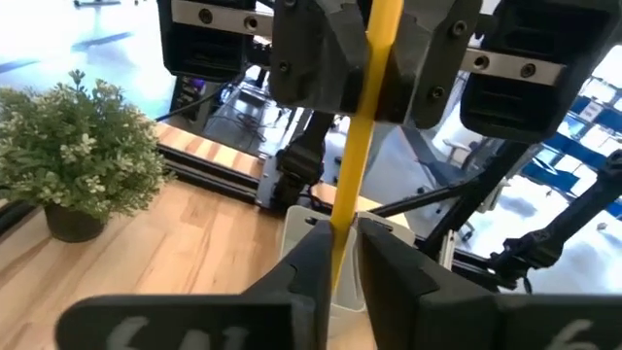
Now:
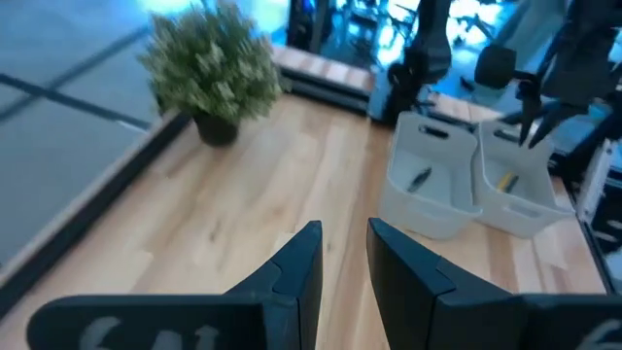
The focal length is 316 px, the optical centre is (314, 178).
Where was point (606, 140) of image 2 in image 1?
[450, 230]
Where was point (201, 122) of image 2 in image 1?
[52, 215]
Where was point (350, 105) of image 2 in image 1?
[238, 192]
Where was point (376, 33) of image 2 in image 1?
[262, 112]
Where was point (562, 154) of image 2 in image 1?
[421, 239]
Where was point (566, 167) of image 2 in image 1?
[425, 250]
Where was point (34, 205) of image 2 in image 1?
out of view
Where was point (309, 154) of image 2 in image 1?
[192, 247]
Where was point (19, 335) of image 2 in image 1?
out of view
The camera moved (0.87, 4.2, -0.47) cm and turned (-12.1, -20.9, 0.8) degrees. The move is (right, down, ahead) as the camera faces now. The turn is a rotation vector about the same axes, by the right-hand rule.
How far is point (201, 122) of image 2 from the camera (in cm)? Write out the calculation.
In image 1: (52, 215)
Lens distortion: small
Corrected for the turn = (52, 215) rotated by (12.1, 20.9, -0.8) degrees = (207, 149)
Shift in y = 149 - 122 = 27 px
Pixels from centre = 149 - 178 = -29 px
Depth = (focal length * move down - pixels from centre * move ahead) / shift = (316 * 4.2 - (-29) * (-0.47)) / 27 = (1327.2 - 13.63) / 27 = 1313.57 / 27 = 48.7 cm
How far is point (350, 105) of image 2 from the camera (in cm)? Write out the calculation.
In image 1: (238, 192)
Lens distortion: small
Corrected for the turn = (238, 192) rotated by (12.1, 20.9, -0.8) degrees = (355, 125)
Shift in y = 125 - 105 = 20 px
Pixels from centre = 125 - 178 = -53 px
Depth = (focal length * move down - pixels from centre * move ahead) / shift = (316 * 4.2 - (-53) * (-0.47)) / 20 = (1327.2 - 24.91) / 20 = 1302.29 / 20 = 65.1 cm
